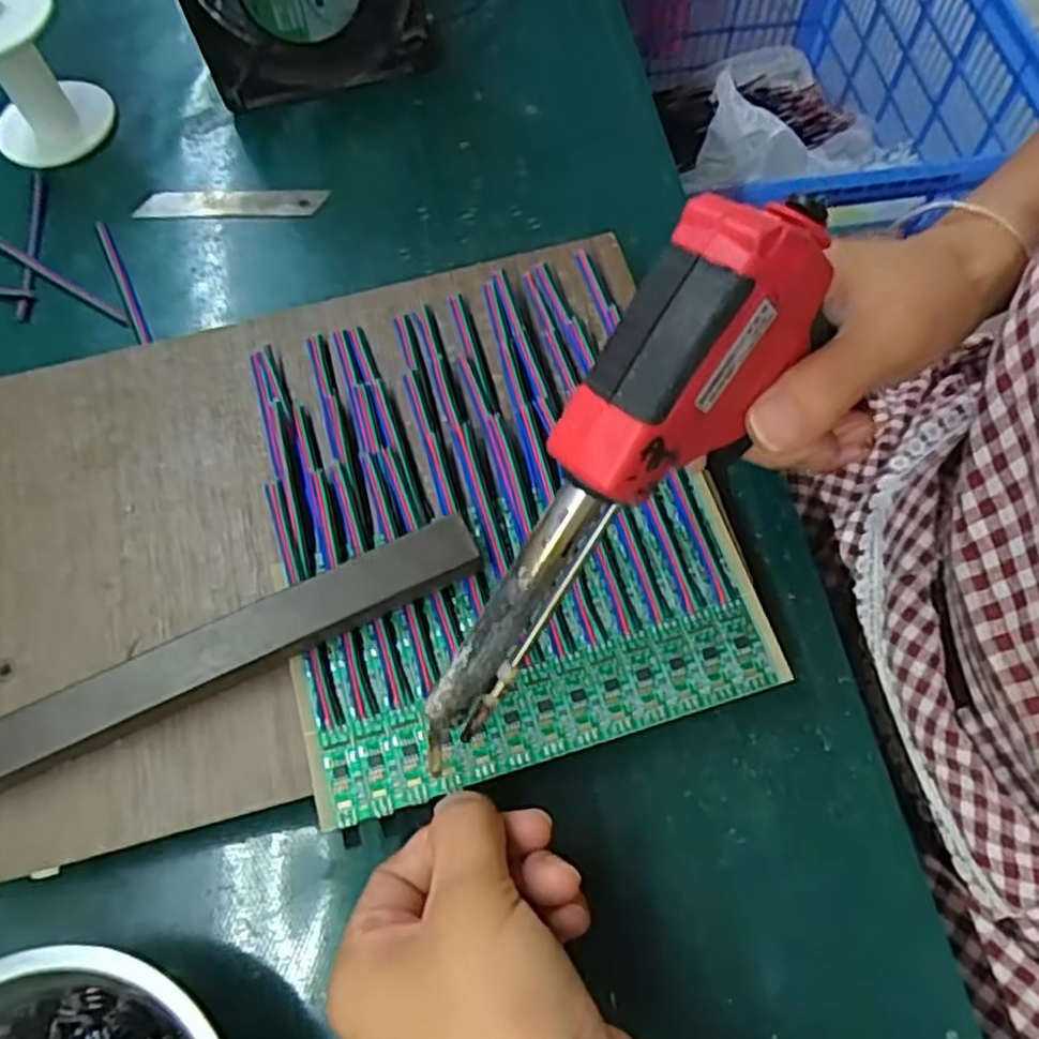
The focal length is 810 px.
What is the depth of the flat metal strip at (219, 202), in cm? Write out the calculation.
Edge pixels: (140, 205), (324, 203)
True span ≈ 9.7 cm
Span in the image = √((324 − 140)² + (205 − 203)²) = 184 px
Depth = focal length × true span ÷ span in the image = 810 × 9.7 ÷ 184 = 42.7 cm
